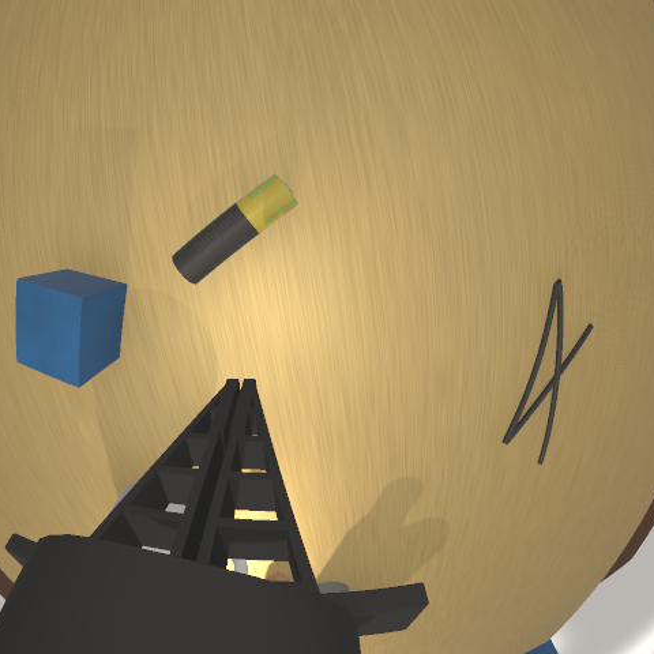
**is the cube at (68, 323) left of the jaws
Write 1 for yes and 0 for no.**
1

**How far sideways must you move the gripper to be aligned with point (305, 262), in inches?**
1.1 in to the right.

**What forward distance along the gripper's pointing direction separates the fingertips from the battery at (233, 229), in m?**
0.045 m.

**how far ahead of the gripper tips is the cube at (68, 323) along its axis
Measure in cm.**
1.0 cm.

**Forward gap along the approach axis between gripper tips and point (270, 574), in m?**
0.027 m.

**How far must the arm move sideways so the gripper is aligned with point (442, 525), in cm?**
15.3 cm to the right.

